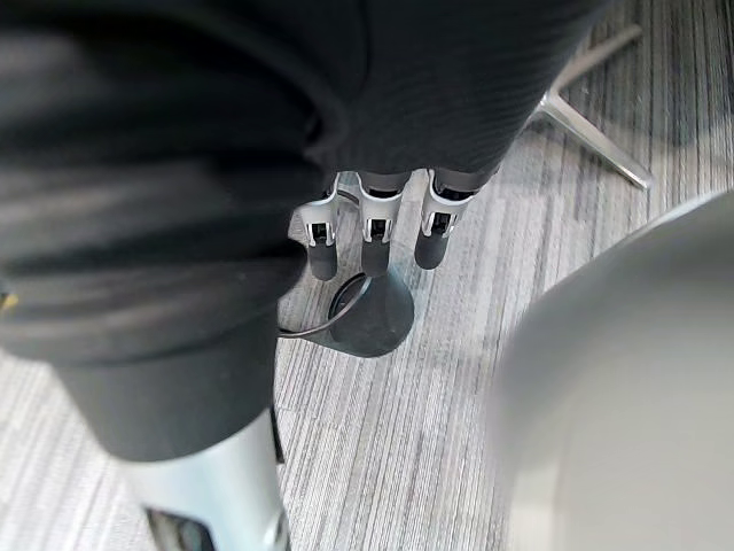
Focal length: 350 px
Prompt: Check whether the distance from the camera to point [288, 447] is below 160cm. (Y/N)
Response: Y

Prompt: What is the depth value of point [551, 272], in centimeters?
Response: approx. 55.8cm

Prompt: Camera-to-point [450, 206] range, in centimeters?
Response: approx. 13.2cm

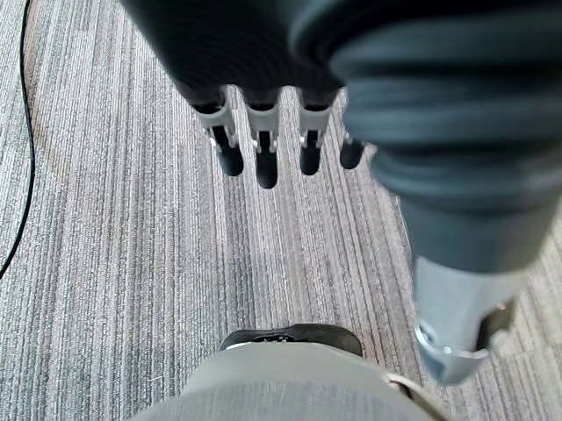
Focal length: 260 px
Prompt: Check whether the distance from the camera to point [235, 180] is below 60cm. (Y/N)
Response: Y

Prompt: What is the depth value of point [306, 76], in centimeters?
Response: approx. 7.2cm

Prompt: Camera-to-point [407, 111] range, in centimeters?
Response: approx. 4.7cm

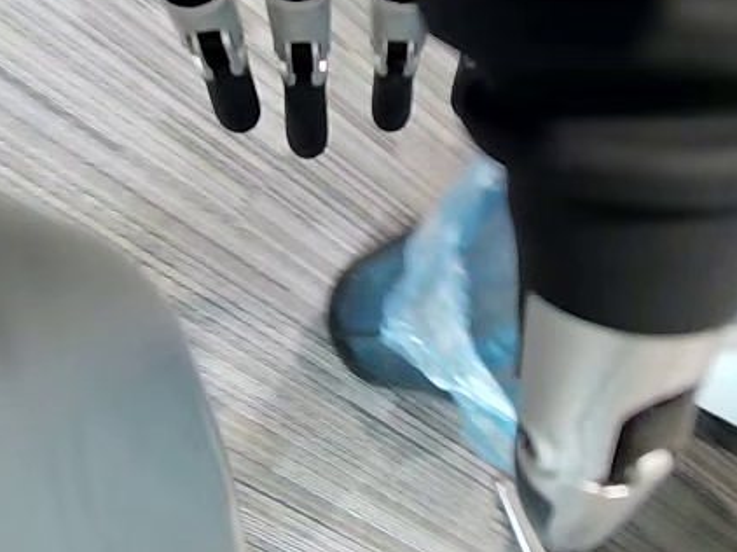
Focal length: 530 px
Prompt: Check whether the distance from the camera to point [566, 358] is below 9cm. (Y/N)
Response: Y

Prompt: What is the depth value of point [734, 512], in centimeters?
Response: approx. 88.4cm

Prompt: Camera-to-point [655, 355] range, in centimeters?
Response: approx. 6.9cm

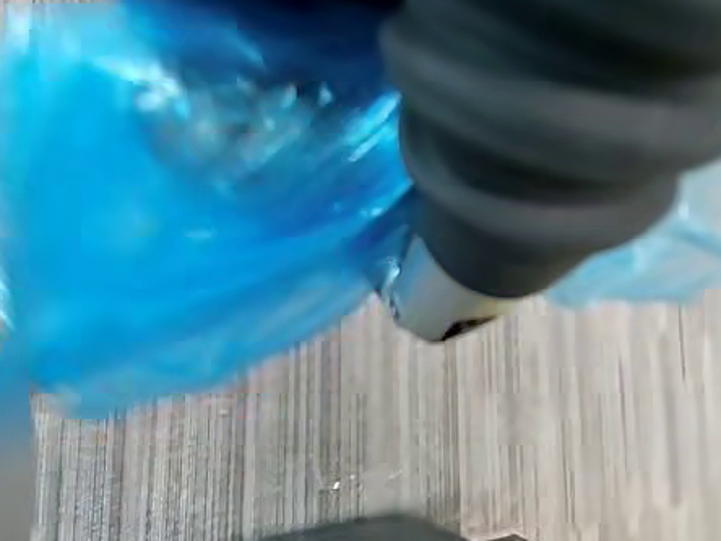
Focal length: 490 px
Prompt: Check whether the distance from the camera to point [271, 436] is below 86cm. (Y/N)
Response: Y

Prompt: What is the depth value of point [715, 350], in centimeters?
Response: approx. 100.0cm

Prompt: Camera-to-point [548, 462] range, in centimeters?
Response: approx. 75.1cm

